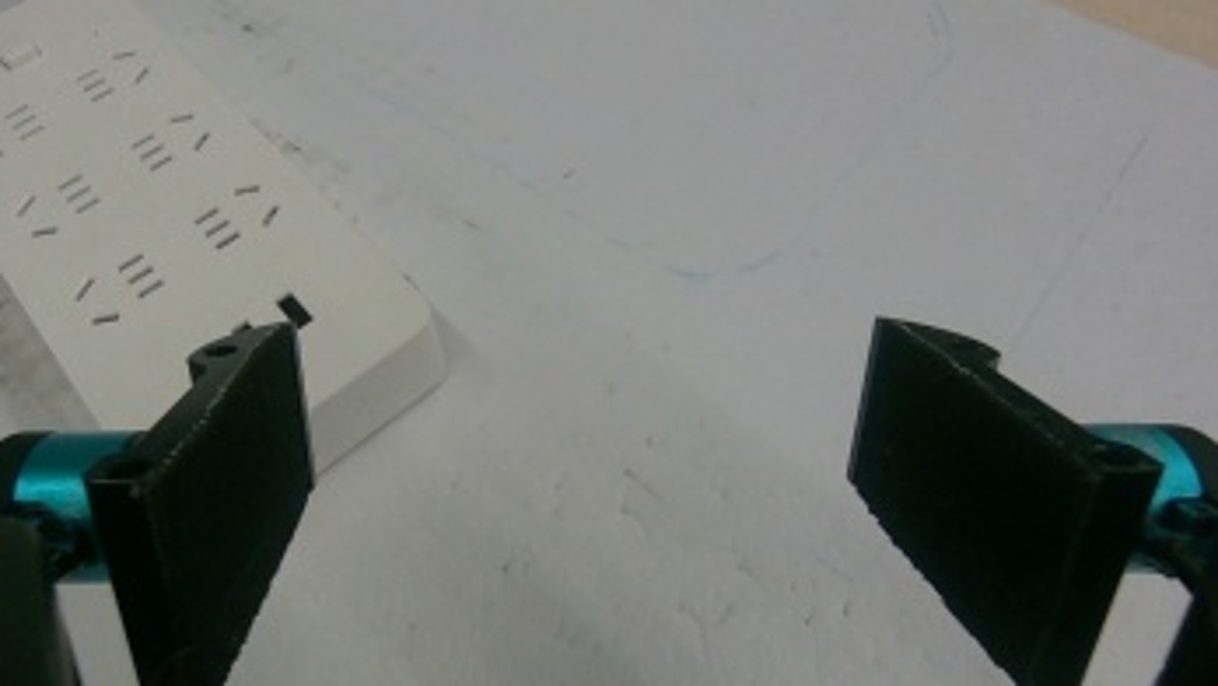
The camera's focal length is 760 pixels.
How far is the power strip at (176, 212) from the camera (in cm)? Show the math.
Physical size ≈ 8.8 cm
Edges: (48, 341), (256, 133)
Size in pixels = √((256 − 48)² + (341 − 133)²) = 294 px
Distance = focal length × physical size ÷ size in pixels = 760 × 8.8 ÷ 294 = 22.7 cm
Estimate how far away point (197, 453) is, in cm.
8.0
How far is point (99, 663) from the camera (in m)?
0.193
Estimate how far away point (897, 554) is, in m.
0.197
